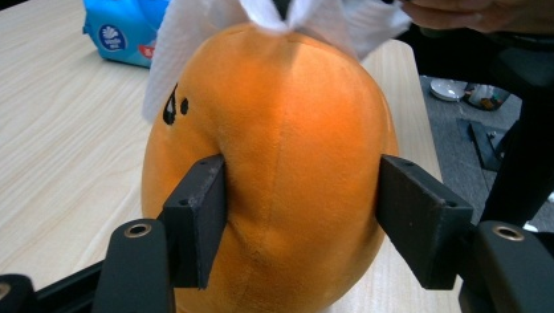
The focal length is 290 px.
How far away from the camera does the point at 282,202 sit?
3.11 inches

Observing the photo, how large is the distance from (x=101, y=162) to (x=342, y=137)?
0.213m

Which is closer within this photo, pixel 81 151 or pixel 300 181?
pixel 300 181

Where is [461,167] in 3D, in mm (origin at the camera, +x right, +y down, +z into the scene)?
(742, 45, 1147)

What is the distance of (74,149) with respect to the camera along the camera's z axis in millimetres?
233

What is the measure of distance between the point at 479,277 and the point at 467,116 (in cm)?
160.4

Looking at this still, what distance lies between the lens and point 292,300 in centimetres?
8.5

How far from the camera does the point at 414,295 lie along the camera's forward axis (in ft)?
0.540

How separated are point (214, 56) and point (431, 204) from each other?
7.3 centimetres

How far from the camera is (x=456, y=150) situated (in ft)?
3.984

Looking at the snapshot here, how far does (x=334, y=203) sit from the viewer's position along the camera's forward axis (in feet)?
0.266

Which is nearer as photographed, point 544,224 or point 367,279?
point 367,279

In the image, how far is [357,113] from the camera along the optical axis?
0.083m

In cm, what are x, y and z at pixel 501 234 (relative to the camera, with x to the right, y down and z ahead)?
(4.9, 1.7, 6.2)

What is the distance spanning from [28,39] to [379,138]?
46.5 cm

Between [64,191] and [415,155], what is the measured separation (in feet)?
0.906

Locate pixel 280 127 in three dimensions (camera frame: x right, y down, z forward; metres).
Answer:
(0.001, -0.008, 0.078)

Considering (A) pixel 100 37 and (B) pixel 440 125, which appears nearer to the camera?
(A) pixel 100 37

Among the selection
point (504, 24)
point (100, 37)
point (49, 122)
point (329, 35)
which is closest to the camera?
point (329, 35)

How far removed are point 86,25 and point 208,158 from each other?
0.316m

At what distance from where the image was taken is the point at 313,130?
0.258 feet

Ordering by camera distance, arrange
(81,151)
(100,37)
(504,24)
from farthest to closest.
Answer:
(100,37)
(81,151)
(504,24)

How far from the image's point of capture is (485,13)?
17.8cm
